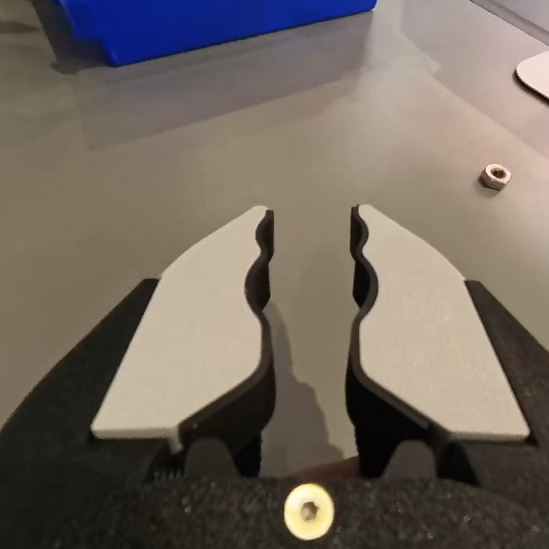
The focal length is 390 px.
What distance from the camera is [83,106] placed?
290 mm

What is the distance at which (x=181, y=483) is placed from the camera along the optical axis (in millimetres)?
56

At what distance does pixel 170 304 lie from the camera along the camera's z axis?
0.09 m

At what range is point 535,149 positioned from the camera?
268mm

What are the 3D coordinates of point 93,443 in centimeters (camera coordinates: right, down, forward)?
(-2.7, 2.5, 6.7)

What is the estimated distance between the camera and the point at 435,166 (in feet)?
0.85

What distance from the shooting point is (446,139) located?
0.897ft

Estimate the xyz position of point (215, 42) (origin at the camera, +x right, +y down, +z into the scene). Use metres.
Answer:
(-0.050, -0.206, 0.332)

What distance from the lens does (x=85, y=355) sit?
0.263 feet

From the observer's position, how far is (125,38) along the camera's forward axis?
0.30 m

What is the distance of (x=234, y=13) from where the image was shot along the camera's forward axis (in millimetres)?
316

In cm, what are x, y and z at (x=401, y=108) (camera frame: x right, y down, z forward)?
(10.2, -13.4, 29.2)
